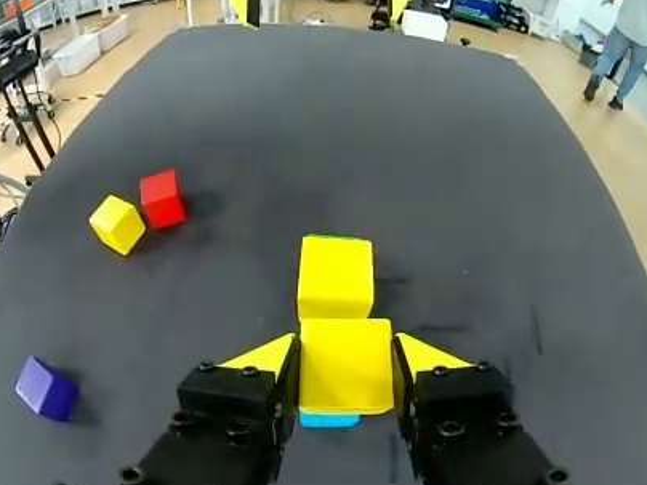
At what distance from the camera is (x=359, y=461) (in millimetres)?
166

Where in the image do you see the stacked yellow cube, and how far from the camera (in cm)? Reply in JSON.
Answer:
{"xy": [338, 277], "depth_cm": 13.7}

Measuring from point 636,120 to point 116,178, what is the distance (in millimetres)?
3868

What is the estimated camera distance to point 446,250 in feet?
0.833

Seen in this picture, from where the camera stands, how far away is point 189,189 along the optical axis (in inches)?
11.04

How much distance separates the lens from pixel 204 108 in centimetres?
35.2

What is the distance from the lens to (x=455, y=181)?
0.299 m

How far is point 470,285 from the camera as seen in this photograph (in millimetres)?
235

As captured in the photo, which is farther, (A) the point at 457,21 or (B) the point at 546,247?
(A) the point at 457,21

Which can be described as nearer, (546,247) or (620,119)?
(546,247)

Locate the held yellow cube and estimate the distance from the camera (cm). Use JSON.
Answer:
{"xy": [345, 362], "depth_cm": 10.3}

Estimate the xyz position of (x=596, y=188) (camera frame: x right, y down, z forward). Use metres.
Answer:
(0.330, -0.060, 0.310)

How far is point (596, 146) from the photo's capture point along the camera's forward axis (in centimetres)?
168.8

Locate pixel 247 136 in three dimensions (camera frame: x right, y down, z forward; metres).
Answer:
(-0.078, -0.105, 0.324)

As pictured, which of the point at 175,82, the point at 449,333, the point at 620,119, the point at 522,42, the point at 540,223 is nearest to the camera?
the point at 449,333

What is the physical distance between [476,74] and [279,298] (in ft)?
1.498

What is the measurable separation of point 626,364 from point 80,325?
1.430ft

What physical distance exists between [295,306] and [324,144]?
0.557 ft

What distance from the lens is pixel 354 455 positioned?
16.8 centimetres
